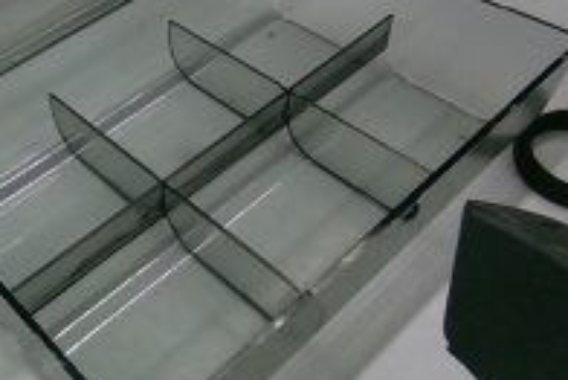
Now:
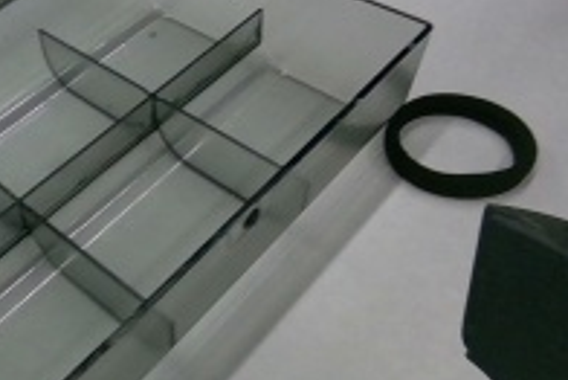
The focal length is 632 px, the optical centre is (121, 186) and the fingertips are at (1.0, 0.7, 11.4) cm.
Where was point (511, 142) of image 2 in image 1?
out of view
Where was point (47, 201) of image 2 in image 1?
[184, 186]
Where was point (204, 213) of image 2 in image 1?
[332, 209]
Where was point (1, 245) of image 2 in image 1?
[139, 224]
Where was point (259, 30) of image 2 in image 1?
[387, 36]
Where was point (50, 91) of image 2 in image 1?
[173, 82]
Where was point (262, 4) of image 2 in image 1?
[393, 10]
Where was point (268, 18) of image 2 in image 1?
[397, 24]
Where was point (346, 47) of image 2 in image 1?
[480, 57]
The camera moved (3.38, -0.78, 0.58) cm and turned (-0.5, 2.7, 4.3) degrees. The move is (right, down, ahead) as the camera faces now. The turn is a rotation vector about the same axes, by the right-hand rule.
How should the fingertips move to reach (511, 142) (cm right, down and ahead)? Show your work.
Match in image 1: out of view, so can't triangulate
Depth: about 21.2 cm
Right of the camera = (x - centre x) * depth / focal length = (511 - 121) * 21.2 / 632 = 13.1 cm
Down from the camera = (y - centre y) * depth / focal length = (142 - 186) * 21.2 / 632 = -1.5 cm
From the fingertips = (right, down, depth) - fingertips = (13.1, -1.5, 21.2) - (1.0, 0.7, 11.4) = (12.1, -2.2, 9.8) cm
If I closed now, would that point be between the fingertips? no
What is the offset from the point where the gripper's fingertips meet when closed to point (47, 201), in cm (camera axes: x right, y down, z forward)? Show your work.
Match in image 1: (184, 186)
Lens distortion: small
With the camera's turn undone = (184, 186) rotated by (0.5, -2.7, -4.3) degrees = (154, 177)
Shift in x = 154 - 47 = 107 px
Pixels from centre = 154 - 121 = 33 px
Depth = (focal length * move right - pixels from centre * move ahead) / shift = (632 * 3.38 - 33 * 0.58) / 107 = (2136.16 - 19.14) / 107 = 2117.02 / 107 = 19.8 cm
Right of the camera = (x - centre x) * depth / focal length = (47 - 121) * 19.8 / 632 = -2.3 cm
Down from the camera = (y - centre y) * depth / focal length = (201 - 186) * 19.8 / 632 = 0.5 cm
From the fingertips = (right, down, depth) - fingertips = (-2.3, 0.5, 19.8) - (1.0, 0.7, 11.4) = (-3.3, -0.2, 8.4) cm
If I closed now, would that point be between the fingertips? no
